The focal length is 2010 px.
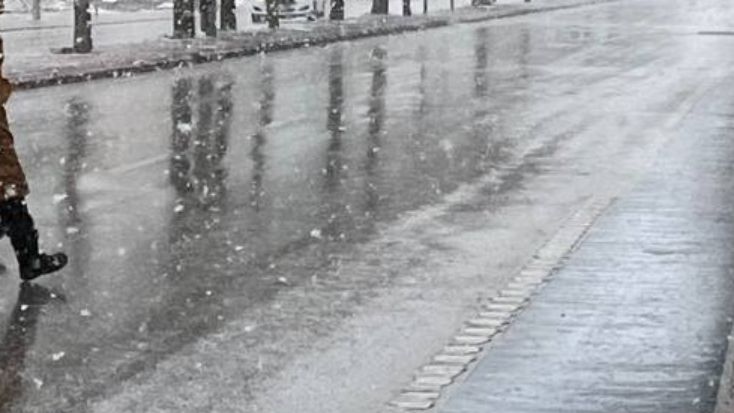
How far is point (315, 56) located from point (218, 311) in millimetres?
25646

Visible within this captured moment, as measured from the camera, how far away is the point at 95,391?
746 centimetres

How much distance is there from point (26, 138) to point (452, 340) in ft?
32.4

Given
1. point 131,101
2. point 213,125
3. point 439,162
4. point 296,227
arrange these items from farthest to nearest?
point 131,101, point 213,125, point 439,162, point 296,227

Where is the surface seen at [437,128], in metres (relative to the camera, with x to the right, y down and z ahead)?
(0.67, -0.74, 19.16)

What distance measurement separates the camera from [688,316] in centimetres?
927

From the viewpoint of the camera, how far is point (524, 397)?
7491 mm

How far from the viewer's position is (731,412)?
7.17m

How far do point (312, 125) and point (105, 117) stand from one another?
90.3 inches

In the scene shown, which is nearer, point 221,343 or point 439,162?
point 221,343

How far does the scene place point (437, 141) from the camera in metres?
17.7

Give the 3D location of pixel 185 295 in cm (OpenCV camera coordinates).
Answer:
(-86, 42, 958)

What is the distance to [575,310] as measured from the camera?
30.7 ft

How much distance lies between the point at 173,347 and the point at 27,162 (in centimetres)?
766

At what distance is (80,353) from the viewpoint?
8179 mm

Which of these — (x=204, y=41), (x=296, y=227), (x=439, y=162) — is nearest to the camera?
(x=296, y=227)

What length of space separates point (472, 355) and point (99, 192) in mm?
5829

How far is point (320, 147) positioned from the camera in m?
17.1

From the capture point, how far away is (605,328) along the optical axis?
892 cm

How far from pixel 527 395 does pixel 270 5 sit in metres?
37.0

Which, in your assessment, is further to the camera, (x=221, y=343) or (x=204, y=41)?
(x=204, y=41)

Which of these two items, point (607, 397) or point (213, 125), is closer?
point (607, 397)

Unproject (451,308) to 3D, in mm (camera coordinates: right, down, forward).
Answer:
(386, 470, 9396)
